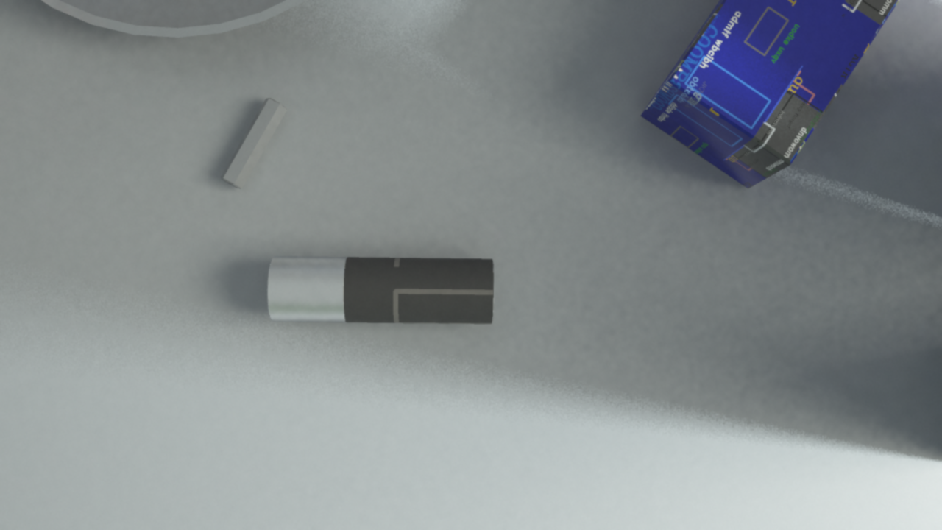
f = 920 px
1. If you measured straight from the surface at (214, 252) to the battery @ (380, 290) with a ruler, what would you get? (Unit: centimetres) Number only.
6.2
2. If you measured straight from the surface at (464, 296) to the surface at (737, 190) with a ruler, what would you get? (Unit: centimetres) Number only.
10.2
3. If you measured straight from the surface at (684, 523) to the surface at (370, 293) with a ruler, what would you get? (Unit: centimetres) Number only.
12.6
